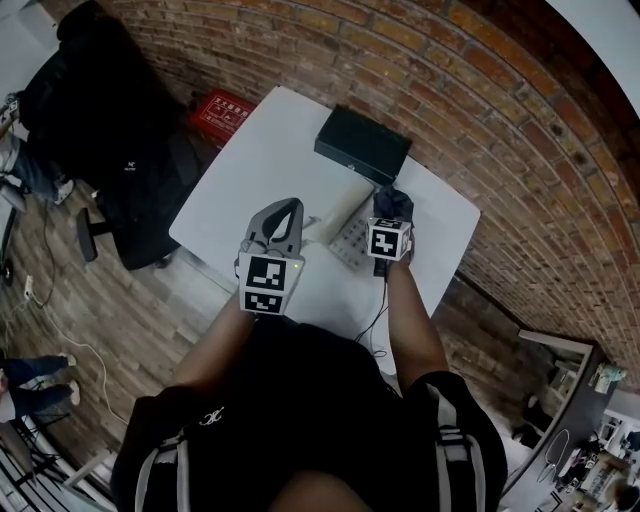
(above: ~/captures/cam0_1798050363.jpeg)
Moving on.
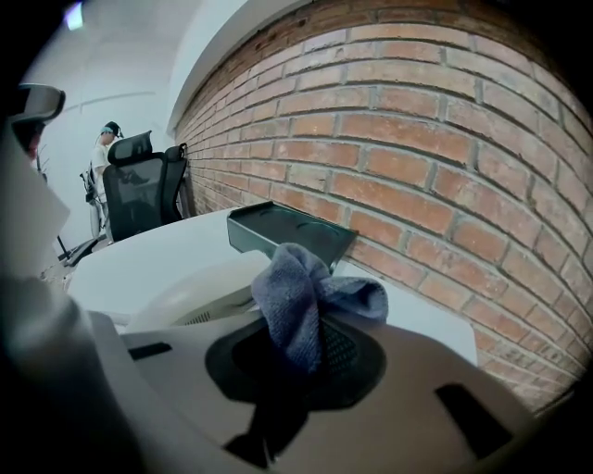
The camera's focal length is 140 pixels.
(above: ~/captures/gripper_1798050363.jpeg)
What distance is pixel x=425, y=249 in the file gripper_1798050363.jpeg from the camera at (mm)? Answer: 198 millimetres
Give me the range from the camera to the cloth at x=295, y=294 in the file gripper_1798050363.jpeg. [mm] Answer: 83 millimetres
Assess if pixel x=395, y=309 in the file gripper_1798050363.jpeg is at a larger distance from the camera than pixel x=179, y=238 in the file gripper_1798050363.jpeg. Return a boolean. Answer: false
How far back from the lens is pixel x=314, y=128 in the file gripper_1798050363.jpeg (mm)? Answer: 257 millimetres
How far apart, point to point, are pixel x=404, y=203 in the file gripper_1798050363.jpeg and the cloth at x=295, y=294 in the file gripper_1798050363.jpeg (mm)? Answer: 236 millimetres
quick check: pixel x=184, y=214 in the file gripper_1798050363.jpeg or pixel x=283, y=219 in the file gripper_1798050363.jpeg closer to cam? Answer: pixel x=283, y=219 in the file gripper_1798050363.jpeg
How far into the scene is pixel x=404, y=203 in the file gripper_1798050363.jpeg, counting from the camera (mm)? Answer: 203 millimetres
